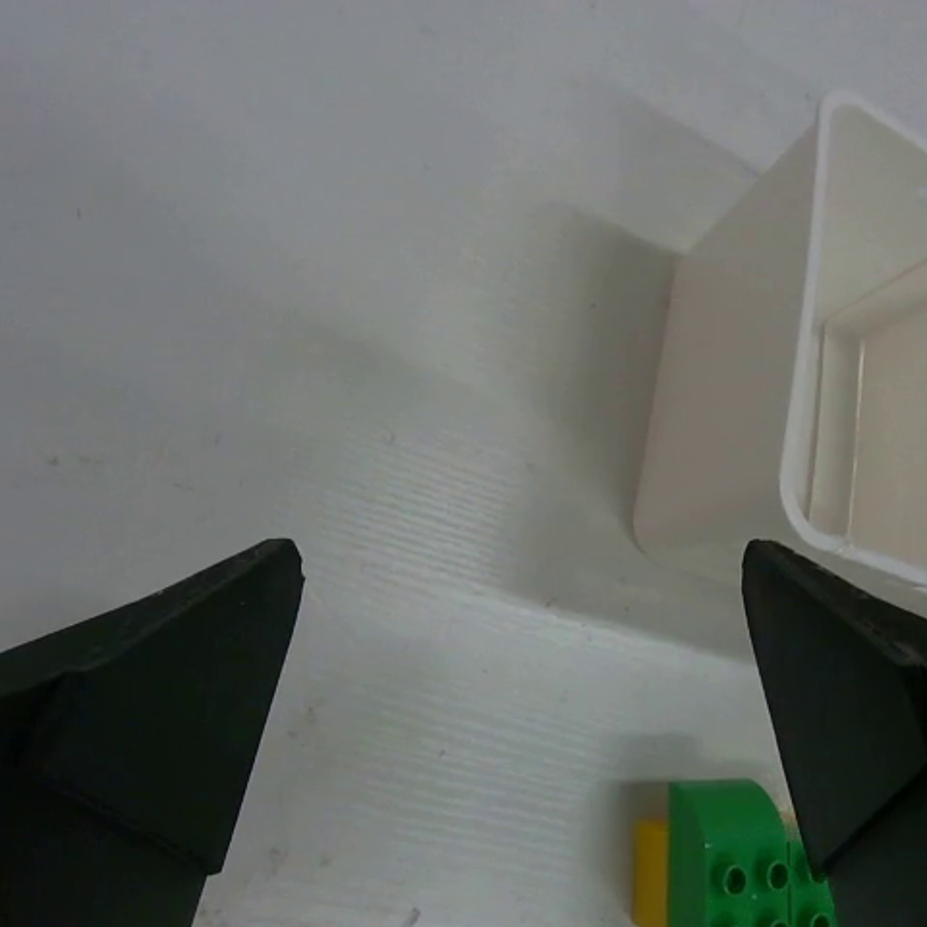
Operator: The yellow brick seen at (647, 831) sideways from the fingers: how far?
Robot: right by 3.4 centimetres
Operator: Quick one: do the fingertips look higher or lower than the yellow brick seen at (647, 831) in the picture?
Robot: higher
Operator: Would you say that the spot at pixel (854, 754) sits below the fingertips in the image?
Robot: yes
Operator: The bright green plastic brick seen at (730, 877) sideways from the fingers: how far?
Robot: right by 5.5 centimetres
